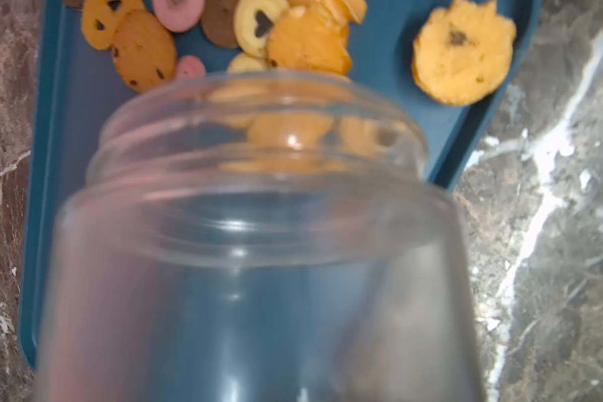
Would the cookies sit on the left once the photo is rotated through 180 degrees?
no
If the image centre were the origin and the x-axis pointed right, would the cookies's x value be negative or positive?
negative
